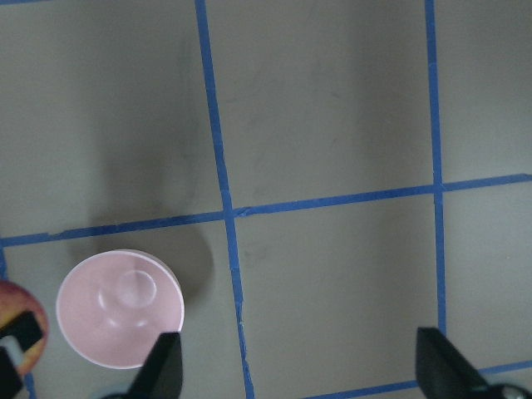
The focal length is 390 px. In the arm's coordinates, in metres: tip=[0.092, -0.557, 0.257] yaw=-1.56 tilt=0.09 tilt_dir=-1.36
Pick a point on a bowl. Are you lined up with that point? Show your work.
Bowl: at (120, 298)
Where the gripper would land: (258, 233)
Error right in the picture ≈ -0.154 m
Error up in the picture ≈ -0.067 m
Picture right, in the arm's axes = (cos(yaw), sin(yaw)) = (cos(-1.56), sin(-1.56)) = (0.011, -1.000)
Picture up, in the arm's axes = (-sin(yaw), cos(yaw)) = (1.000, 0.011)
Move = error right × picture right + error up × picture up = -0.154 × (0.011, -1.000) + (-0.067) × (1.000, 0.011) = (-0.069, 0.153) m
New position = tip + move = (0.092, -0.557) + (-0.069, 0.153) = (0.023, -0.404) m
Distance to move = √((-0.069)² + 0.153²) = 0.168 m
Lined up (within 0.02 m)? 0.168 ≥ 0.02, so no
